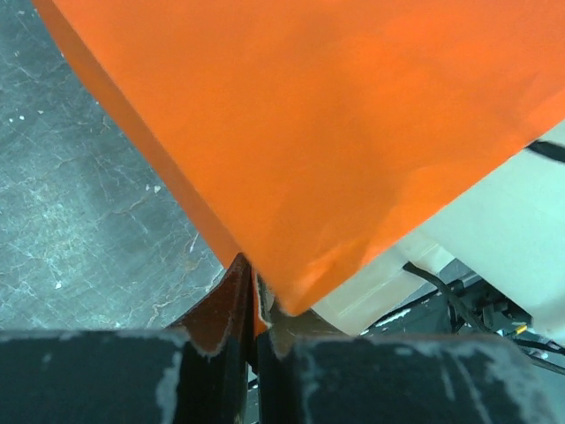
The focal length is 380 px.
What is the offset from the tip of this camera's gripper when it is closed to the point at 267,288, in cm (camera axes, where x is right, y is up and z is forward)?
(0.8, -0.2, -4.3)

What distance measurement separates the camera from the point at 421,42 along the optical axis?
0.108m

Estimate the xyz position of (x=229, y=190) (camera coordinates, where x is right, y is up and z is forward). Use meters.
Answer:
(-0.014, 0.006, 0.098)

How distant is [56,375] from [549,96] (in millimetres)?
130

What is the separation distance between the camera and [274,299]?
0.318 ft

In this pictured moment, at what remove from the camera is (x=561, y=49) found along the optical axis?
113 millimetres

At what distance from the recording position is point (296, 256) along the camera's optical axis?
9.8 cm

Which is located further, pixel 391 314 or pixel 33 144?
pixel 391 314

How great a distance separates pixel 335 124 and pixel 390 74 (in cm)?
2.1

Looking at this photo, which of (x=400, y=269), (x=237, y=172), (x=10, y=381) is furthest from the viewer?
(x=400, y=269)

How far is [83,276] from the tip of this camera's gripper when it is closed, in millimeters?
216

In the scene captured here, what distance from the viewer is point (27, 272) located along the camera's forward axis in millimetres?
284

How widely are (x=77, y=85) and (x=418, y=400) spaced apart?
31.8cm

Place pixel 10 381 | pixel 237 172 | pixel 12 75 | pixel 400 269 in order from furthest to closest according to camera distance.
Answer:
pixel 400 269
pixel 12 75
pixel 237 172
pixel 10 381

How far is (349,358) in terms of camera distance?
0.106 ft

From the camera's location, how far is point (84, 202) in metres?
0.292

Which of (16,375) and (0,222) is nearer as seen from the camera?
(16,375)

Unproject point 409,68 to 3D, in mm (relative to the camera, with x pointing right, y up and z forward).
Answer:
(35, 40, 108)

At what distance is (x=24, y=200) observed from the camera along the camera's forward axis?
0.905 feet

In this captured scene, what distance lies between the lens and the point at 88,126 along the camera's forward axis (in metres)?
0.285

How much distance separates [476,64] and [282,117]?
0.186 ft

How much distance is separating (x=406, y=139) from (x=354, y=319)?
1.100ft

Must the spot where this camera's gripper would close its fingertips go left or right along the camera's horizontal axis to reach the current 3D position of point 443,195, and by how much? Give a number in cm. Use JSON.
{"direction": "right", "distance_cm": 5.5}

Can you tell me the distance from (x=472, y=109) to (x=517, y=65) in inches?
0.75

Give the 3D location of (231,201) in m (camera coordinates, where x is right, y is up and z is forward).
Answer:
(-0.013, 0.003, 0.098)

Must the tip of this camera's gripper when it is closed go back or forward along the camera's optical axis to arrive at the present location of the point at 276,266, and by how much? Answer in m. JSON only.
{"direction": "back", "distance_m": 0.050}

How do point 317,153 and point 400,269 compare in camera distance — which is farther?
point 400,269
